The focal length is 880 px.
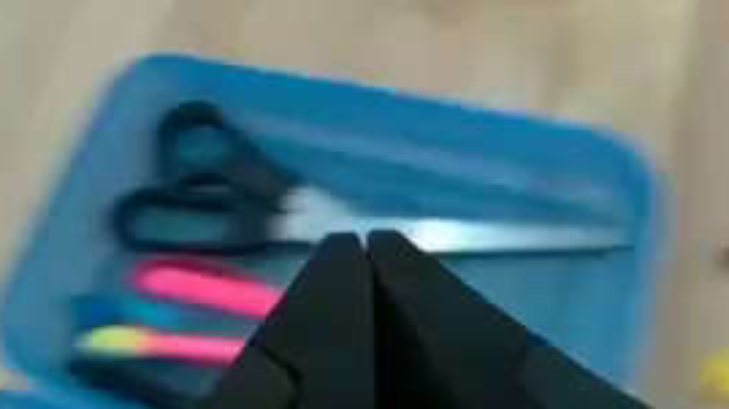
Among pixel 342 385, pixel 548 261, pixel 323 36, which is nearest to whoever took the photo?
pixel 342 385

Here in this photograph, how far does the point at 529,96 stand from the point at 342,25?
0.293 ft

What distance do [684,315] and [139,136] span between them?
216 mm

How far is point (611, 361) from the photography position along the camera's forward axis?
0.967ft

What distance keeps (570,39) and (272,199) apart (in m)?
0.13

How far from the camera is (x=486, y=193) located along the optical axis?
12.93 inches

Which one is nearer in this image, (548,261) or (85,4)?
(548,261)

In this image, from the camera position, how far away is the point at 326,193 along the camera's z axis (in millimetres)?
341

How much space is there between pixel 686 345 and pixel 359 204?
12.0cm

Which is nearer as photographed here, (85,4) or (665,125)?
(665,125)

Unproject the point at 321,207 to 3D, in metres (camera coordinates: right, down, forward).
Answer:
(-0.017, 0.000, 0.337)

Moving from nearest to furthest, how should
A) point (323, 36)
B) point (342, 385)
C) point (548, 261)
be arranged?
point (342, 385), point (548, 261), point (323, 36)

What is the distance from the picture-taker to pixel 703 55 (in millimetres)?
335

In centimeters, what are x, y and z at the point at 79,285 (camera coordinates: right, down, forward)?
(-11.6, 3.3, 35.2)

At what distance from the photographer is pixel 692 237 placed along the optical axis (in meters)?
0.31

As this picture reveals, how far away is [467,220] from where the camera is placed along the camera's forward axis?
12.80 inches

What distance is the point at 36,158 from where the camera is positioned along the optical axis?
0.39 metres

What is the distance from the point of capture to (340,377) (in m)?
0.07

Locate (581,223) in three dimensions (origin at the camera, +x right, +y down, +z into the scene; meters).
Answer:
(0.074, 0.006, 0.315)

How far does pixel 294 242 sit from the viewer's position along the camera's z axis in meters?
0.33

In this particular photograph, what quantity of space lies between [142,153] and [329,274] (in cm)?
28.5

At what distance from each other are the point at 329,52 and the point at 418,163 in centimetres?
7.3

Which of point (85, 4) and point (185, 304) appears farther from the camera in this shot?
point (85, 4)
